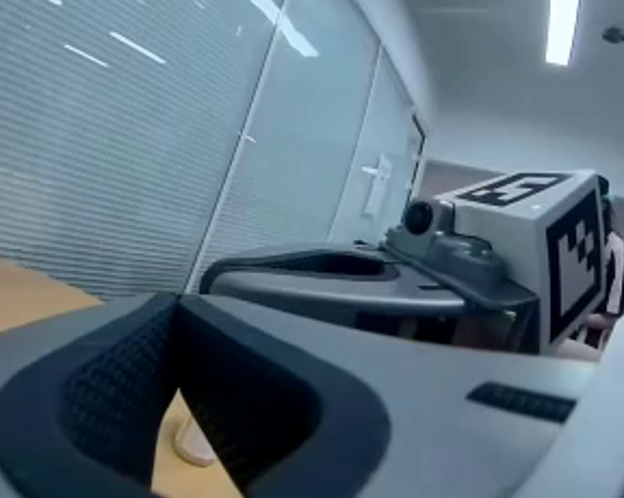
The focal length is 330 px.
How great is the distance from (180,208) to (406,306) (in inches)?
42.00

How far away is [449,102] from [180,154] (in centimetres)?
353.0

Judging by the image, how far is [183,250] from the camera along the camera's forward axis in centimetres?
117.0

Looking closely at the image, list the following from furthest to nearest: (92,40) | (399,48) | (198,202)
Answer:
(399,48) > (198,202) > (92,40)

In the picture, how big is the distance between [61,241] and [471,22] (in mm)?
3725

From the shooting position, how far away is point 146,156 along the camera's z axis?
0.874 meters

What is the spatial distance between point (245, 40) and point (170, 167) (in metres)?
0.566

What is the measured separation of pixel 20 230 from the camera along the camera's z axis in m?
0.632

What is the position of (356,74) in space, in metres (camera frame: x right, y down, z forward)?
(0.321, -0.994, 1.843)

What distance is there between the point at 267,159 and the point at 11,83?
1038 millimetres

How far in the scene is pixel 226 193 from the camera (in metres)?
1.237

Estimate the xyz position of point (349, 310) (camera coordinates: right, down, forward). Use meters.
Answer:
(0.014, 0.023, 0.135)

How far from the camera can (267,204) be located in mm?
1498

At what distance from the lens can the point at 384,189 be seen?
287.6 centimetres

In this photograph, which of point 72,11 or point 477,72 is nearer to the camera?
point 72,11

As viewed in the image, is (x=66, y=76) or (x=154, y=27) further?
(x=154, y=27)

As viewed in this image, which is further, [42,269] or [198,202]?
[198,202]

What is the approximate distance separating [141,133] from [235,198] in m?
0.516

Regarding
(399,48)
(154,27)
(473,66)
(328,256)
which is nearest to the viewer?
(328,256)

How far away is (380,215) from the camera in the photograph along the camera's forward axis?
298.5 centimetres

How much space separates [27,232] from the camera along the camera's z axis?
25.63 inches

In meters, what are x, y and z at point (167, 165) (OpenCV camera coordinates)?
(-0.448, -0.253, 0.955)

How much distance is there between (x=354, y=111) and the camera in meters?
1.950
